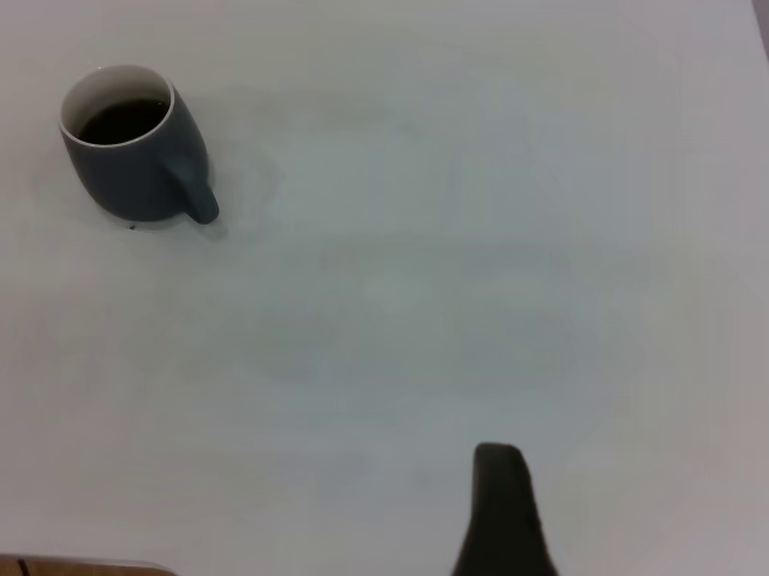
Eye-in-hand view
**Question:** Give me the width of the cup, please.
**Answer:** roughly 9.1 centimeters

**Question:** Need depth of the cup from the camera.
**Answer:** roughly 51.8 centimeters

